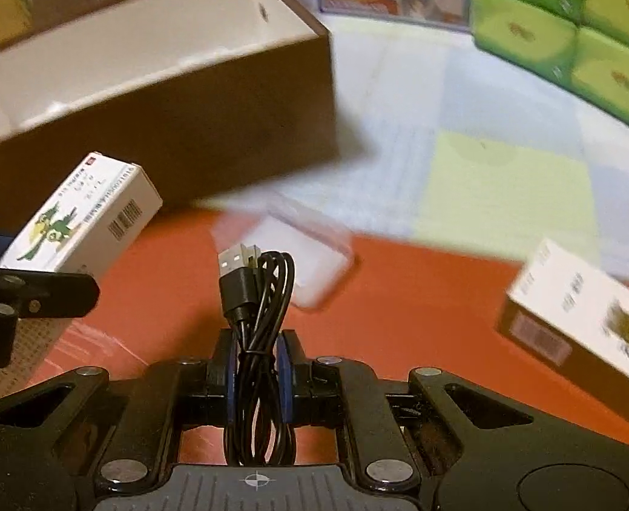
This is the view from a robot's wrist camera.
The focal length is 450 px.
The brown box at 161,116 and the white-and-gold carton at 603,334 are 314 mm apart.
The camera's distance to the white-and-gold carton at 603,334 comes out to 222 mm.
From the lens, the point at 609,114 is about 394 mm away.
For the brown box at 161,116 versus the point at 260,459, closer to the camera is the point at 260,459.
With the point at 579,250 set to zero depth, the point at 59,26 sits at 95 mm.
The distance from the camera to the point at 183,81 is 272 mm.
